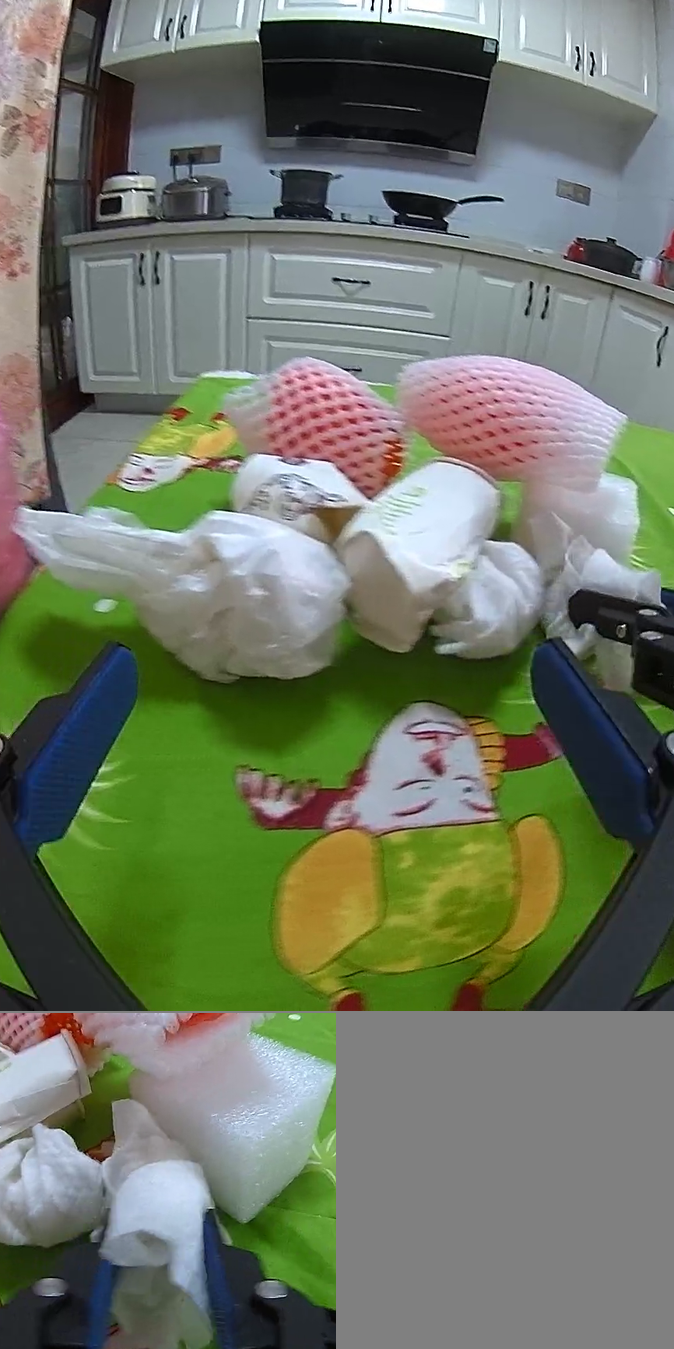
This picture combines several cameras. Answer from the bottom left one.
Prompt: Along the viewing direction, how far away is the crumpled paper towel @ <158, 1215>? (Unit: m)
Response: 0.101 m, roughly.

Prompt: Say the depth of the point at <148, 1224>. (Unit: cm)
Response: Somewhere near 9.8 cm.

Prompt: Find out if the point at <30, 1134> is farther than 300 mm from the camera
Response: No

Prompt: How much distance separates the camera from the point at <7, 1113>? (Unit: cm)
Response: Estimated at 13.1 cm.

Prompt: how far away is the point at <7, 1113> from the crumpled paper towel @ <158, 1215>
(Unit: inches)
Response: Estimated: 3.0 in.

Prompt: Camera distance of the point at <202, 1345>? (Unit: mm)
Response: That's 108 mm.

